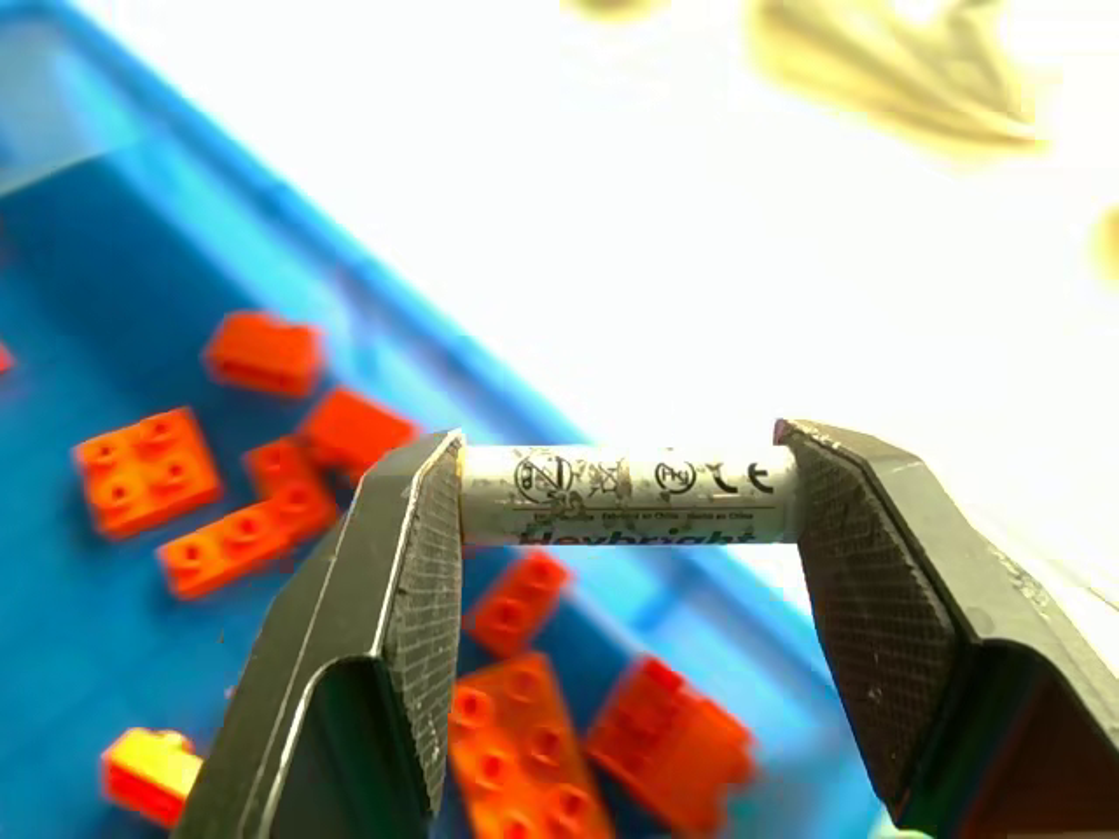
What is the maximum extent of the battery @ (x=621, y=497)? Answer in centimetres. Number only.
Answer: 4.5
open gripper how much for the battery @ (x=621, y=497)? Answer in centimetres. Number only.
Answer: 1.3
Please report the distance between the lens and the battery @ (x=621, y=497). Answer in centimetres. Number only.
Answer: 9.4
